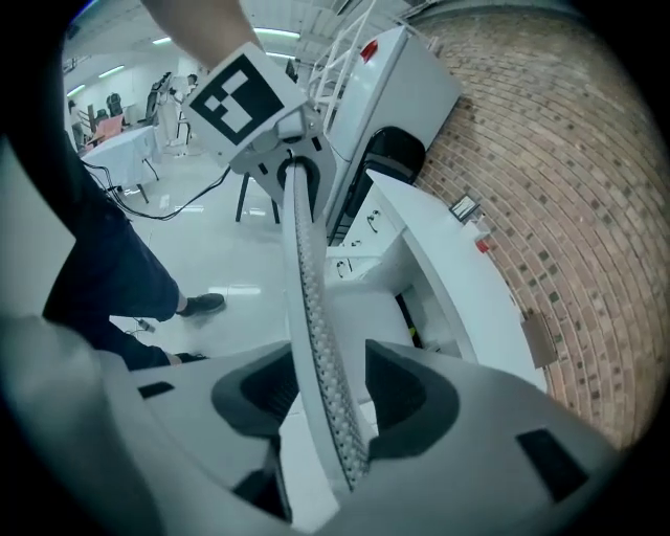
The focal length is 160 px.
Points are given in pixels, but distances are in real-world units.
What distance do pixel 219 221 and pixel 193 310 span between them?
783 millimetres

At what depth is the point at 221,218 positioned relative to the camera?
3.648 ft

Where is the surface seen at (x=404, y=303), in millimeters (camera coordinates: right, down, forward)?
(532, 278, 1101)

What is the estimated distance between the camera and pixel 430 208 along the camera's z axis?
0.65 m

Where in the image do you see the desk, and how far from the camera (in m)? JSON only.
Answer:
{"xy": [461, 283], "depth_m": 0.372}

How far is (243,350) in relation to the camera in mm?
678

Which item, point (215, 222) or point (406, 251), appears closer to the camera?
point (406, 251)

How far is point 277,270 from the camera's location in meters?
1.03

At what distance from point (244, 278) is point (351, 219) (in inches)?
32.61

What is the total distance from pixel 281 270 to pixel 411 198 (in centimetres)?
87.6

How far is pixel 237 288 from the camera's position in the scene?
855mm

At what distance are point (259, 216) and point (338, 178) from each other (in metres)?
0.76

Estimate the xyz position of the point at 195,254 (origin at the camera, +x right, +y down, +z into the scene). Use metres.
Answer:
(-0.926, -0.073, 0.862)

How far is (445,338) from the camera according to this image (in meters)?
0.71

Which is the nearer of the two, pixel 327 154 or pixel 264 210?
pixel 327 154

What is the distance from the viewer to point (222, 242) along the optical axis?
994 millimetres

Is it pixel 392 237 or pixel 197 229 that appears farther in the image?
pixel 197 229

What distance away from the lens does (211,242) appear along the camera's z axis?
0.96 meters
